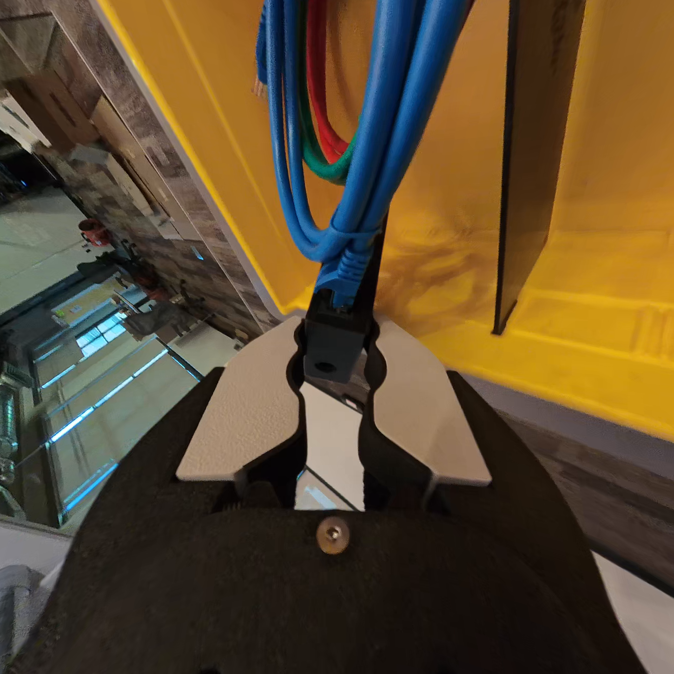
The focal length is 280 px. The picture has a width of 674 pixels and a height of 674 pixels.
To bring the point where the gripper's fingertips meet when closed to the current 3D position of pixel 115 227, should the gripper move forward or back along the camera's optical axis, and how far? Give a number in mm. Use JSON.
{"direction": "forward", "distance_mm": 4424}

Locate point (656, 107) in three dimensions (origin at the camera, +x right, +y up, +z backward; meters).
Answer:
(0.121, 0.087, -0.107)

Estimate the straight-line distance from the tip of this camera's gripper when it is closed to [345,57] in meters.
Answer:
0.151

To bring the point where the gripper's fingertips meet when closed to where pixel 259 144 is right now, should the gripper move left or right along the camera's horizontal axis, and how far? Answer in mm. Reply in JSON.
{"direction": "left", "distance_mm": 44}

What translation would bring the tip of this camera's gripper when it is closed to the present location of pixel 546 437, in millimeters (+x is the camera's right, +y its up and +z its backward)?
(1057, -517, -1285)

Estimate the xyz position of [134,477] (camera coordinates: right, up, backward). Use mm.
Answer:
(-44, -30, -61)

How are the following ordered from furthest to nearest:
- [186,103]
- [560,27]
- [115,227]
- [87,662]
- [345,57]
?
[115,227], [345,57], [186,103], [560,27], [87,662]

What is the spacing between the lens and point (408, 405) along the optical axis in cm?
8.0

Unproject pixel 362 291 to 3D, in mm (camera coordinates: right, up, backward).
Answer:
(10, 18, -113)

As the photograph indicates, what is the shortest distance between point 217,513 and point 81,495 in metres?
4.751

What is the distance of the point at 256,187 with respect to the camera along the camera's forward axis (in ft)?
0.564

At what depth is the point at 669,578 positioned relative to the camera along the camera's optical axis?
5.025ft

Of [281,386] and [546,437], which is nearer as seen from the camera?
[281,386]

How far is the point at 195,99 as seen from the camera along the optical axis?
0.459ft

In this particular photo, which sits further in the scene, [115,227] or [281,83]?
[115,227]

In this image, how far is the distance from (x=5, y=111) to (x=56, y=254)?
3.839m

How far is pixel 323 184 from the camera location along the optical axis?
19.9 cm

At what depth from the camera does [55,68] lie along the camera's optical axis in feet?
6.702

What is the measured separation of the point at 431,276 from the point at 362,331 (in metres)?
0.087

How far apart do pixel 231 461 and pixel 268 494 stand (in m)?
0.013

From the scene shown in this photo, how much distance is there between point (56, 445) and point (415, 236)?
582.8 centimetres

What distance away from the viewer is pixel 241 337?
388.8 cm

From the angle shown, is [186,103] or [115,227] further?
[115,227]

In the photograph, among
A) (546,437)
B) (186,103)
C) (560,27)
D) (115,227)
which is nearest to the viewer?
(560,27)

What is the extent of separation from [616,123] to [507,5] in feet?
0.211

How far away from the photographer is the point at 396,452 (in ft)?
0.222

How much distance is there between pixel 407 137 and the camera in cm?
6.1
